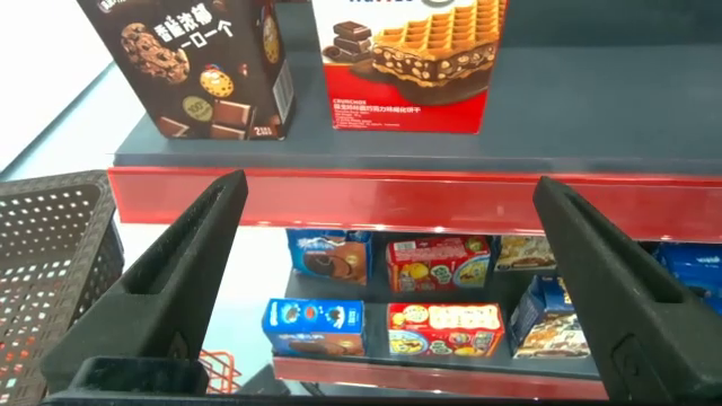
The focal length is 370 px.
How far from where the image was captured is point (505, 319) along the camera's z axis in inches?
20.24

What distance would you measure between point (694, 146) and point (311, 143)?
223 millimetres

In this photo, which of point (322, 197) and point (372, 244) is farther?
point (372, 244)

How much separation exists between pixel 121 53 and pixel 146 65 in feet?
0.04

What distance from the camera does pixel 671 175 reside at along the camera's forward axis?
20.4 centimetres

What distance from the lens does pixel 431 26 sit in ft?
0.57

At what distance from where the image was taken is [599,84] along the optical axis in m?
0.25

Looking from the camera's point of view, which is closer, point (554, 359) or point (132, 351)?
point (132, 351)

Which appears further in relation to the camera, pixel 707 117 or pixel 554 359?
pixel 554 359

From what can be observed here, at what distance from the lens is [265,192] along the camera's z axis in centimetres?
22.4

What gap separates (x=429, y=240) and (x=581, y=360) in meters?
0.25

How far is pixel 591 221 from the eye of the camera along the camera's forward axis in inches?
4.15

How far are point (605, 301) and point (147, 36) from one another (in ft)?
0.74

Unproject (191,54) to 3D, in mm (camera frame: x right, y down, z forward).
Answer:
(-90, -82, 194)

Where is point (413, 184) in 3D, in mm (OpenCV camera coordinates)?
(31, -14, 213)

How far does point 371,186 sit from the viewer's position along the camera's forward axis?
0.708 feet

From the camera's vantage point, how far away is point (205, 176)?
0.745ft
